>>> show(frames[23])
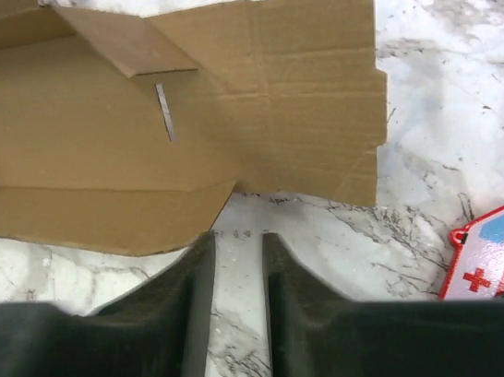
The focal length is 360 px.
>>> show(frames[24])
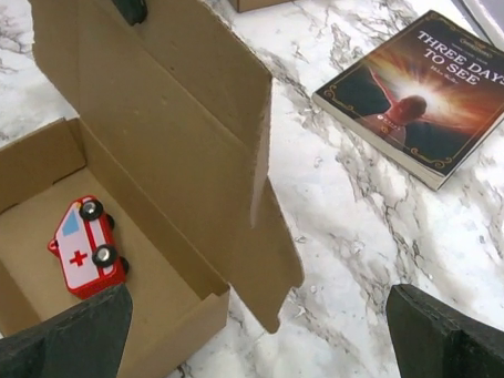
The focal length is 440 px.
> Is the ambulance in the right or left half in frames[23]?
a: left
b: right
b
